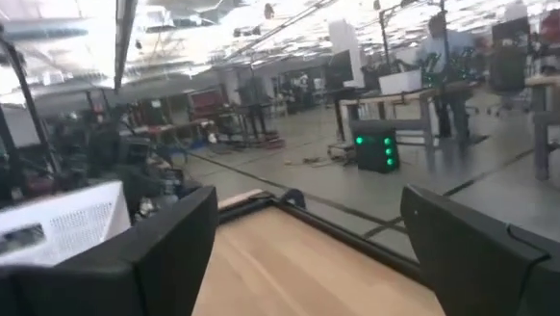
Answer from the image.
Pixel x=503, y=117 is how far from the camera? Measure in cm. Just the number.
370.6
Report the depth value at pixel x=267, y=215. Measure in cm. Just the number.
77.2
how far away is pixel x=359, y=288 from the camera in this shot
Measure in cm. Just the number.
44.5
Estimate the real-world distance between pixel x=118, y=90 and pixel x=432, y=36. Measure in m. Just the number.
4.275
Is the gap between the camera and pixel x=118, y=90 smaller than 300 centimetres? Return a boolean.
False
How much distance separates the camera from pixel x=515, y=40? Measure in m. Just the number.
3.272
